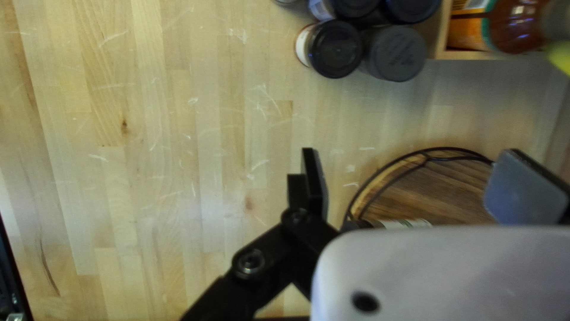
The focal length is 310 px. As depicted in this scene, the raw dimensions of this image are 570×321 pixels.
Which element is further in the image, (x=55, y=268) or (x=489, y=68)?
(x=55, y=268)

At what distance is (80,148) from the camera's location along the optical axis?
1.193ft

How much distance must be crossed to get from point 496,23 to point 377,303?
0.894ft

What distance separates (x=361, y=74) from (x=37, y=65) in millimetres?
351

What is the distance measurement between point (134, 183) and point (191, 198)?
7.0cm

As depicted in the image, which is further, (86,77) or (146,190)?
(146,190)

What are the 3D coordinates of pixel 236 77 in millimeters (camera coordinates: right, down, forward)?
(-49, -88, 349)

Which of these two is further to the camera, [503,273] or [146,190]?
[146,190]

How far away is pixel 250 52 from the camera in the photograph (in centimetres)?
34.1

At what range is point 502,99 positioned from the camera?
1.251 ft

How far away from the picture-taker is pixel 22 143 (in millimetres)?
357

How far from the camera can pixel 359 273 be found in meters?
0.070

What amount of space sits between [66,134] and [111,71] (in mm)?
93

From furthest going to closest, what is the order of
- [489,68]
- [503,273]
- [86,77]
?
[489,68] → [86,77] → [503,273]

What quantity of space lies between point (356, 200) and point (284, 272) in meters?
0.309

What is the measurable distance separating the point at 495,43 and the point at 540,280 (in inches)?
9.90

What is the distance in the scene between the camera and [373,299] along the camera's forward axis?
65 mm

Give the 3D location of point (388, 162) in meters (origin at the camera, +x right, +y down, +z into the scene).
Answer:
(0.139, 0.009, 0.400)

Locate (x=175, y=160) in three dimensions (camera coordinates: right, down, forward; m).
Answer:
(-0.126, 0.006, 0.378)

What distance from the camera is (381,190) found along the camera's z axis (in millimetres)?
383

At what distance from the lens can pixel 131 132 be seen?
36.2 cm

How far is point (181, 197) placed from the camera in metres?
0.395

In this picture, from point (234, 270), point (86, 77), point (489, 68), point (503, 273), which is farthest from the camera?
point (489, 68)
